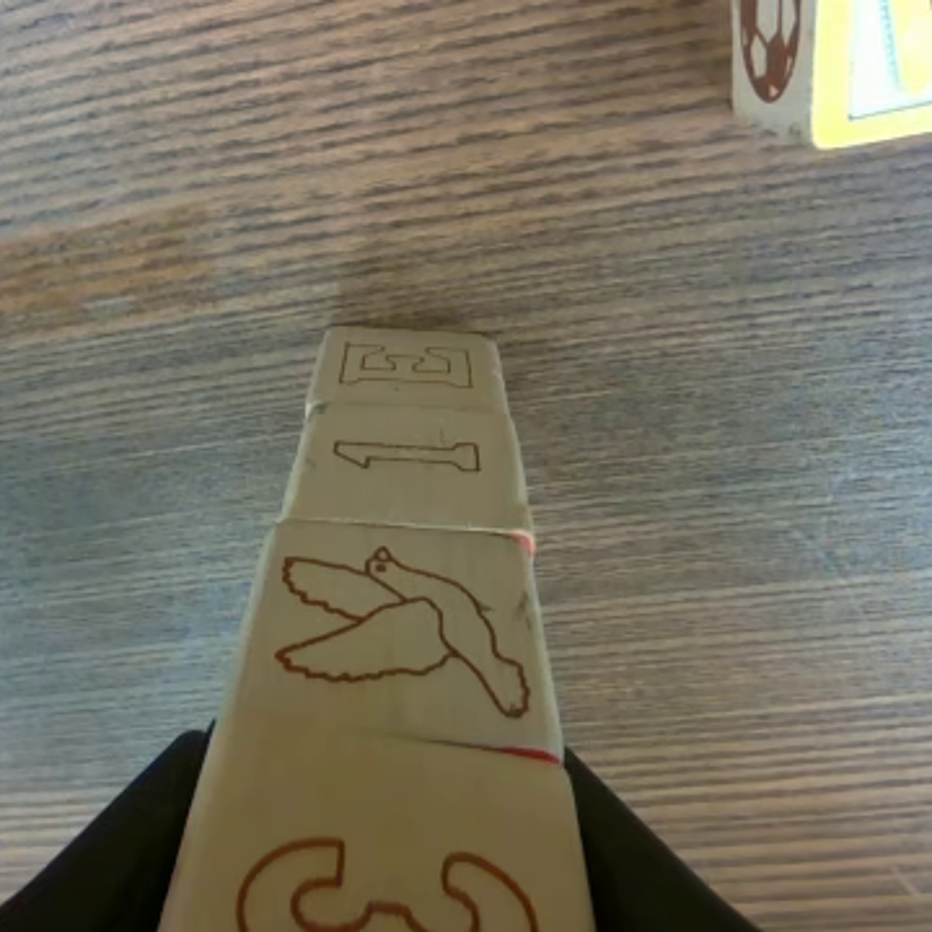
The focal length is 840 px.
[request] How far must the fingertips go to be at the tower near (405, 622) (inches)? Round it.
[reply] 1
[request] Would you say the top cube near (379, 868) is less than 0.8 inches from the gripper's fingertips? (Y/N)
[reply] N
